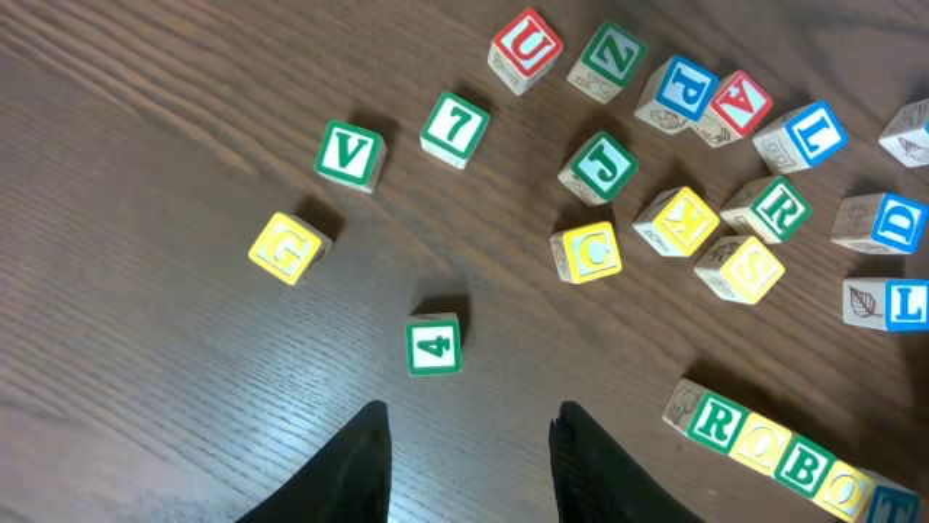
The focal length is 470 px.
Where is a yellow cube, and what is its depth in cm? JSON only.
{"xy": [292, 246], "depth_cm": 25.8}
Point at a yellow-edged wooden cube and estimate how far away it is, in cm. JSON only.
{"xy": [741, 269], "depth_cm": 27.4}
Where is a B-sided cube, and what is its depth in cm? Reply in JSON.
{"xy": [675, 224], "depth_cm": 27.1}
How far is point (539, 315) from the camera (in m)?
0.298
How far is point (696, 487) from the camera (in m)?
0.307
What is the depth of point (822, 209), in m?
0.308
